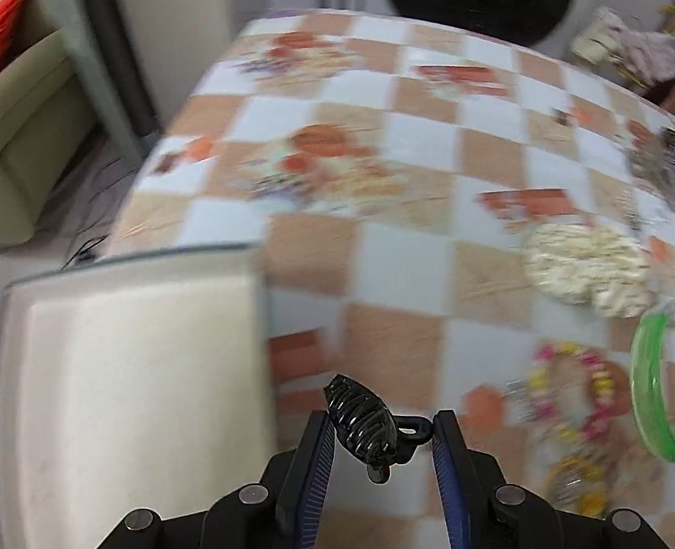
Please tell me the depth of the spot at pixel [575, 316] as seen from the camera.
about 10 inches

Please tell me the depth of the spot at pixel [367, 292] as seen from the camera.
about 10 inches

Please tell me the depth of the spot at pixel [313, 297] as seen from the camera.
about 10 inches

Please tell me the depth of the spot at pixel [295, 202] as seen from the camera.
about 11 inches

